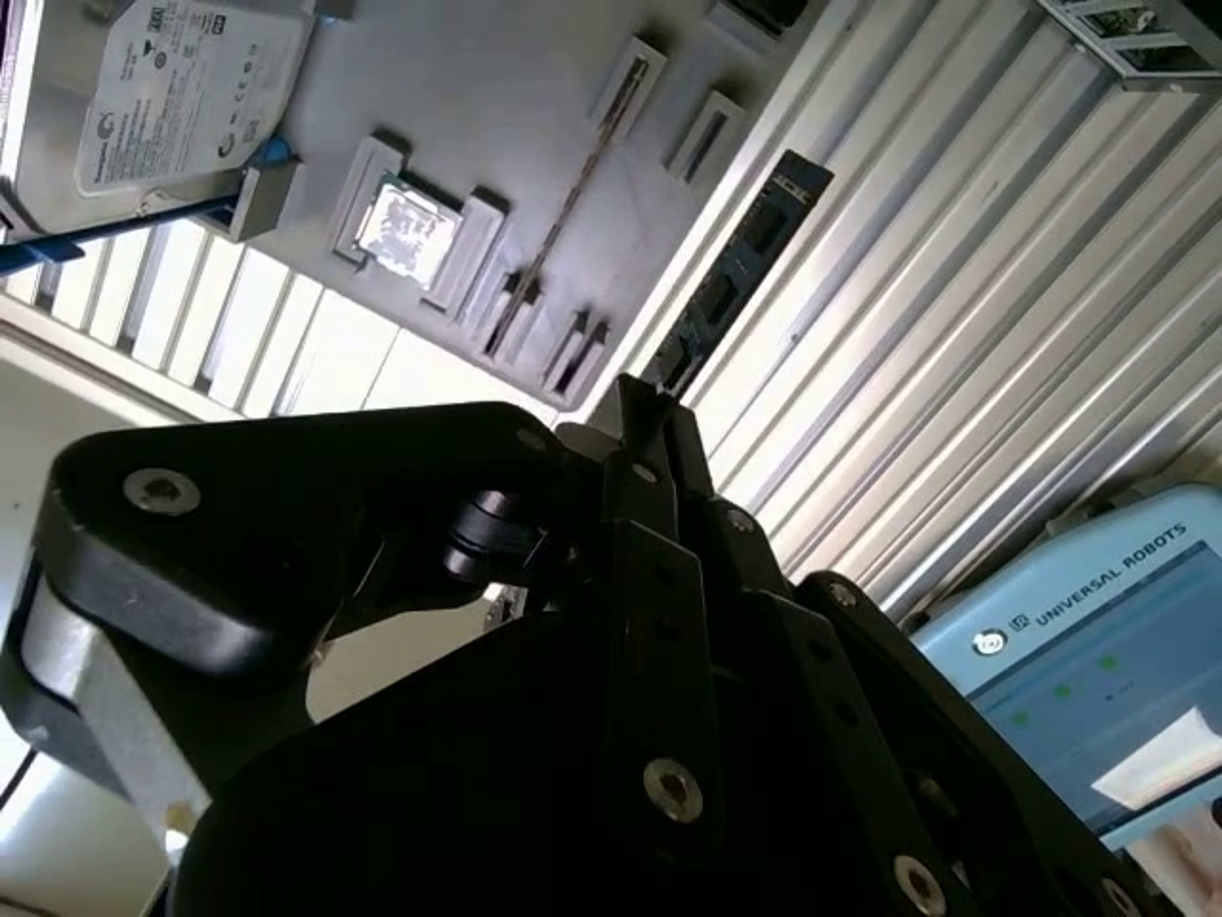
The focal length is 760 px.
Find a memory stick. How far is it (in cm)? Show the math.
Position in the image: (741, 272)
Edge pixels: (662, 385), (810, 163)
Apparent size = sqrt((810 - 662)**2 + (385 - 163)**2) = 267 px
Real size ~ 5.1 cm
Depth = focal length * real size / apparent size = 760 * 5.1 / 267 = 14.5 cm
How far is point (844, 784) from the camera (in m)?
0.070
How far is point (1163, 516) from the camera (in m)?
0.351
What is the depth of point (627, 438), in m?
0.133
